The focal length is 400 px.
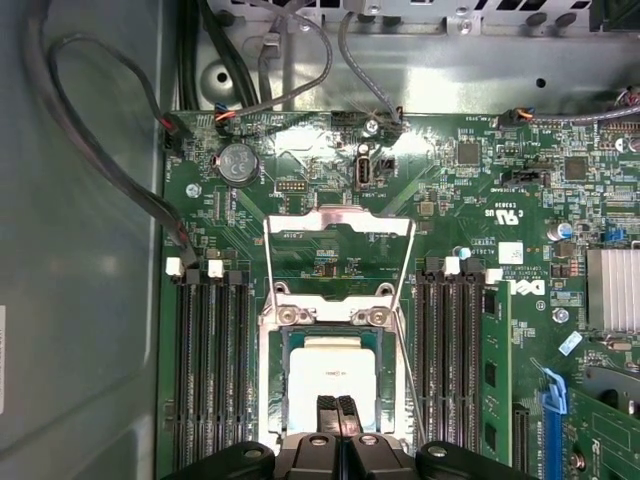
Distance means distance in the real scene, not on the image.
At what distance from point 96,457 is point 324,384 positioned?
0.101 metres

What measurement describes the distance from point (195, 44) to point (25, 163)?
0.502 ft

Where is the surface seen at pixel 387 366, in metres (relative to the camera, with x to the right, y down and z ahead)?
(0.035, 0.063, 0.204)

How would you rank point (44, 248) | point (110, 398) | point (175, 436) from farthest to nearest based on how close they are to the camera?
point (175, 436) > point (110, 398) > point (44, 248)

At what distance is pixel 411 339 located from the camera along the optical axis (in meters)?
0.205

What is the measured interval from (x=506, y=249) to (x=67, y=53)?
21.1cm

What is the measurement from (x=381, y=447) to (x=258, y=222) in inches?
5.23

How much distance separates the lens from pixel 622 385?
16.2cm

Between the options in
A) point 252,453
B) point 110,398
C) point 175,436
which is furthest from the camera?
point 175,436

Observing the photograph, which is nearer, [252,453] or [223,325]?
[252,453]

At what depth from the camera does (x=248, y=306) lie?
0.672 ft

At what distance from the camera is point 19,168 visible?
0.111m

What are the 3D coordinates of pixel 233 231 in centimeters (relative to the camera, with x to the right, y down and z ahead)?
(-4.6, -0.7, 21.0)

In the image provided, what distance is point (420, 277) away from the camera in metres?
0.205

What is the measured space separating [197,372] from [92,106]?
131 millimetres

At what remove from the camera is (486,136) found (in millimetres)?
213

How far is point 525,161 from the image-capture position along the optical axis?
0.696ft

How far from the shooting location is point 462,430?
0.202 meters

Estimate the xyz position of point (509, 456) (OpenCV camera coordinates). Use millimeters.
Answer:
(85, 95, 175)

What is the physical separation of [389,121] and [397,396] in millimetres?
145

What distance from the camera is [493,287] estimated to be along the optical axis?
7.47 inches

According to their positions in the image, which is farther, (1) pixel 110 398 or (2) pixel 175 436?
(2) pixel 175 436

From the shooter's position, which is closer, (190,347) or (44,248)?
(44,248)
